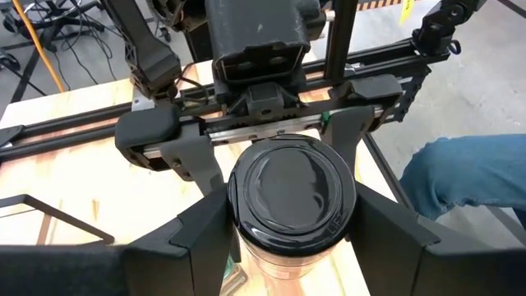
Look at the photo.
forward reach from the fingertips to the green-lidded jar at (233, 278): 209 mm
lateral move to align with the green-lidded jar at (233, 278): left 58 mm
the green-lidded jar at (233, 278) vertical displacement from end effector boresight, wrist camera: down 258 mm
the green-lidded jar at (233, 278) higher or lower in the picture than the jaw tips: lower
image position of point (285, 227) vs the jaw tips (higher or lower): lower
